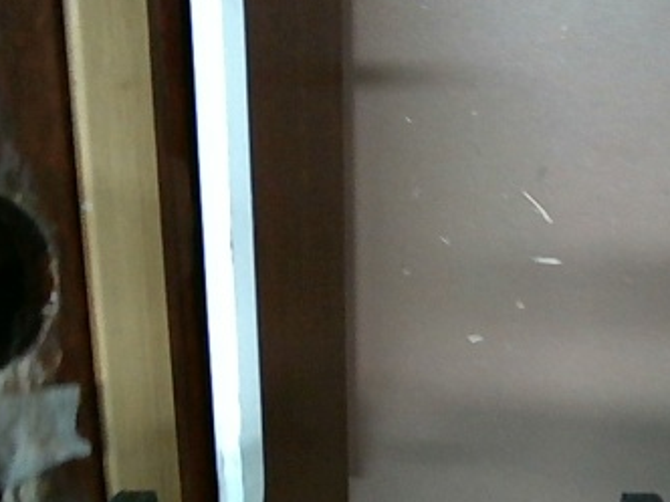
Which would the camera see as farther away: pixel 77,146 or pixel 160,408? -> Pixel 160,408
So how far is the white loop handle at 227,212 from pixel 160,408? -> 6.0 centimeters
Where along the depth axis is pixel 214,210, counting from the camera? -> 18.9 centimeters
Length of the straight line joining pixel 346,410 and pixel 214,210? -> 19.1 centimeters
Range to the white loop handle at 227,212? -> 18.8 centimeters
Can you tell how far pixel 562,29 is from the camera? -> 29.7 centimeters
